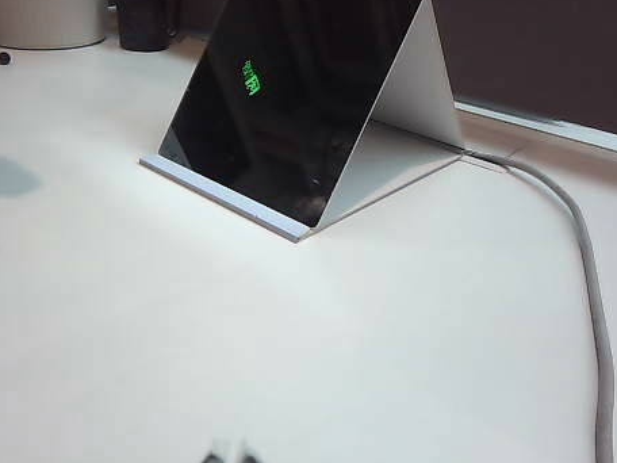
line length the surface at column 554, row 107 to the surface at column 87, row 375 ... 60 centimetres
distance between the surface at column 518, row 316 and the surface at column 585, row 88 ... 38 centimetres
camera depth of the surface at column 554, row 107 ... 71 centimetres
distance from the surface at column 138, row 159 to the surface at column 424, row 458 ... 40 centimetres
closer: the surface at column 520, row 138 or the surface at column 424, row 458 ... the surface at column 424, row 458
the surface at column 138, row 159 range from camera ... 58 centimetres
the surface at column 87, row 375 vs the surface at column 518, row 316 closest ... the surface at column 87, row 375
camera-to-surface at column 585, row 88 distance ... 68 centimetres
